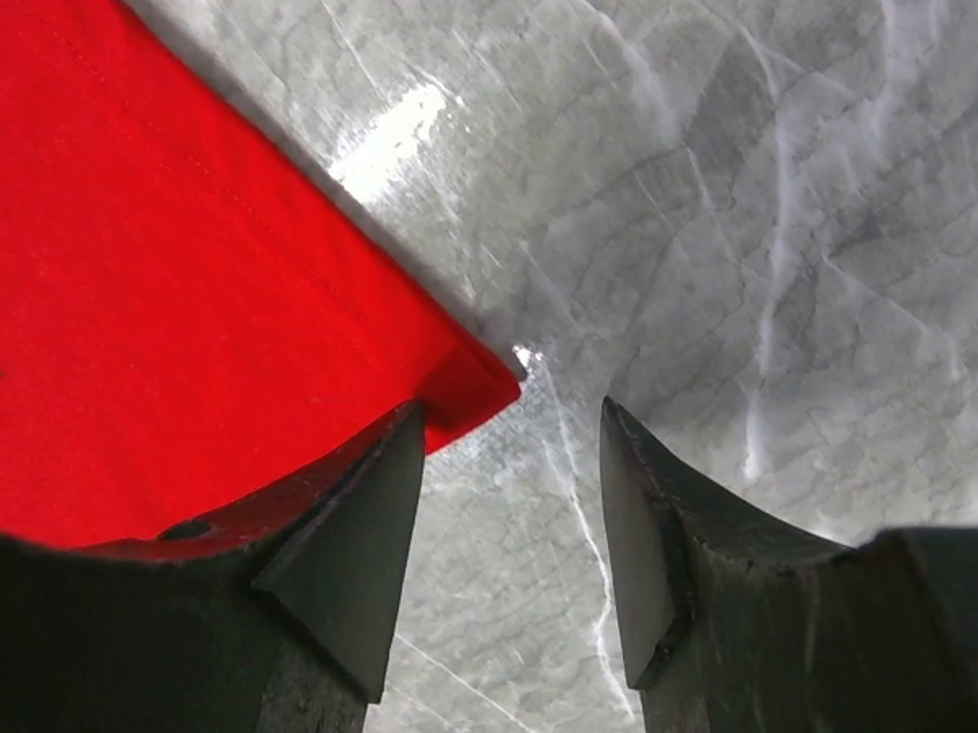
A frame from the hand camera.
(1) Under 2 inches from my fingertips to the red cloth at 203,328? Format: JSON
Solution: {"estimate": false}
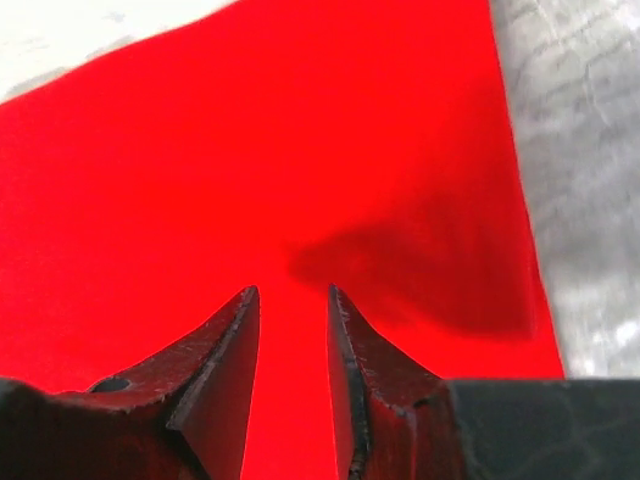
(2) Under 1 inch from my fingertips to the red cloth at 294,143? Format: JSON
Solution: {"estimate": false}
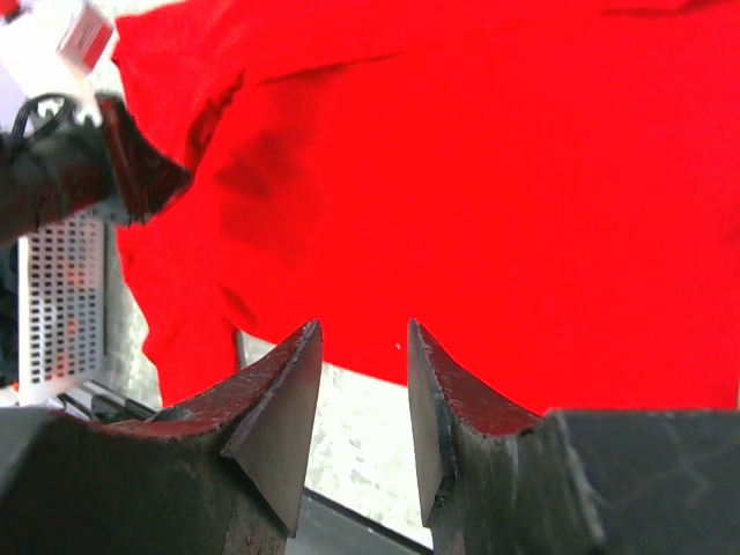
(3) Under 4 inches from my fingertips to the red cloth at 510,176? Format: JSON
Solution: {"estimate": false}
